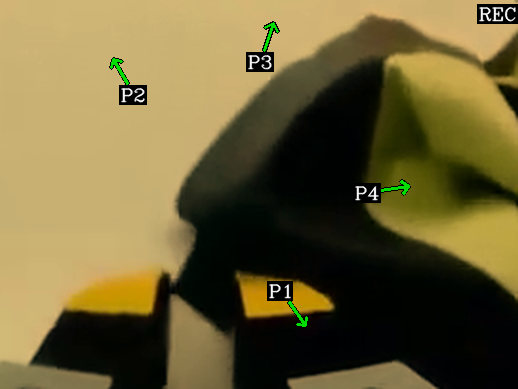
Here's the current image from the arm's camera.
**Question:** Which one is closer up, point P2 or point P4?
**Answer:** point P4

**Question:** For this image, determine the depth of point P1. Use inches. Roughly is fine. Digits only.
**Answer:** 4

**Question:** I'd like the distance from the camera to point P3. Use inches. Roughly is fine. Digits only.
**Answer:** 10

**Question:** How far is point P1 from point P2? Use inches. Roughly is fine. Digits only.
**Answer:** 7

